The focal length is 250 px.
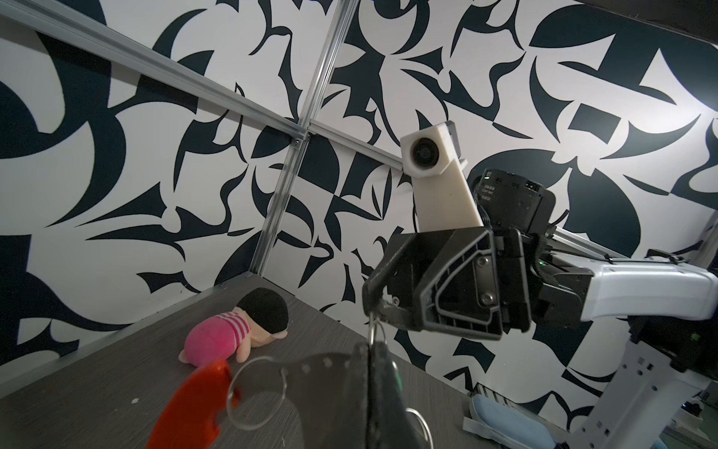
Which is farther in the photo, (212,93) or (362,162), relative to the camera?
(362,162)

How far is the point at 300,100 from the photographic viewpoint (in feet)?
2.29

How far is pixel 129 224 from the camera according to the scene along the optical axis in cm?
40.5

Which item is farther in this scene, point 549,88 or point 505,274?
point 549,88

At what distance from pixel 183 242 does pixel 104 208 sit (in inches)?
6.54

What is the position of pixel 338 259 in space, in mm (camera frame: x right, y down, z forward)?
(-89, 126, 766)

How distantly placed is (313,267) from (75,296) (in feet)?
1.61

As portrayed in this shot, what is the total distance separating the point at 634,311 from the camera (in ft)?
0.91

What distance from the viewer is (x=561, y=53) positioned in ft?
2.01

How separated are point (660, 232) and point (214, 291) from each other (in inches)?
43.39

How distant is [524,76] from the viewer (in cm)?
63.3

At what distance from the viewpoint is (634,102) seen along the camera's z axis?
592 millimetres

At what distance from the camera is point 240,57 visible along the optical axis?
1.535 ft

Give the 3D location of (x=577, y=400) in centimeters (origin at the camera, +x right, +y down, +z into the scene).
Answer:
(55.3, 45.9, 66.2)

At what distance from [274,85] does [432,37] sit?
0.43 metres

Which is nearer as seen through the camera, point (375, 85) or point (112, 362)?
point (112, 362)

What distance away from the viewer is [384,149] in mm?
715
